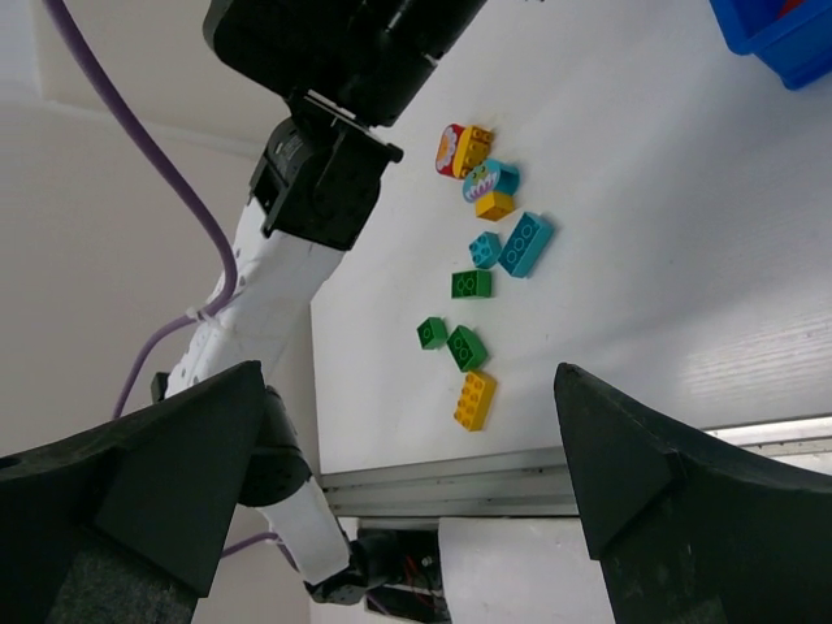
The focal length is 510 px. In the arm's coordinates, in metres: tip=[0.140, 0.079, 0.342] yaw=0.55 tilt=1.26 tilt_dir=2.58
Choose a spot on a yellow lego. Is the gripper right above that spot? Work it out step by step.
Yellow lego: pixel (477, 390)
Where the gripper would land: (821, 382)
Offset right in the image ~ -0.319 m
Offset up in the image ~ -0.008 m
Image right, in the arm's axes = (cos(yaw), sin(yaw)) = (cos(0.55), sin(0.55)) = (0.853, 0.523)
Image up, in the arm's axes = (-sin(yaw), cos(yaw)) = (-0.523, 0.853)
Move = offset right * image right + offset up * image up = -0.319 * (0.853, 0.523) + (-0.008) * (-0.523, 0.853) = (-0.268, -0.174) m
Target = tip + move = (0.140, 0.079) + (-0.268, -0.174) = (-0.128, -0.095) m
Length of the move = sqrt((-0.268)**2 + (-0.174)**2) = 0.320 m
Lined up (within 0.02 m)? 0.320 >= 0.02, so no
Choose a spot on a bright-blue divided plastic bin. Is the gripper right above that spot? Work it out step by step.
Bright-blue divided plastic bin: pixel (793, 44)
Where the gripper would land: (821, 382)
Offset right in the image ~ 0.024 m, ignoring height (the point only appears left of the landing spot because of the viewpoint)
Offset up in the image ~ 0.207 m
Image right, in the arm's axes = (cos(yaw), sin(yaw)) = (cos(0.55), sin(0.55)) = (0.853, 0.523)
Image up, in the arm's axes = (-sin(yaw), cos(yaw)) = (-0.523, 0.853)
Move = offset right * image right + offset up * image up = 0.024 * (0.853, 0.523) + 0.207 * (-0.523, 0.853) = (-0.088, 0.189) m
Target = tip + move = (0.140, 0.079) + (-0.088, 0.189) = (0.052, 0.268) m
Length of the move = sqrt((-0.088)**2 + 0.189**2) = 0.208 m
Lined up (within 0.02 m)? 0.208 >= 0.02, so no
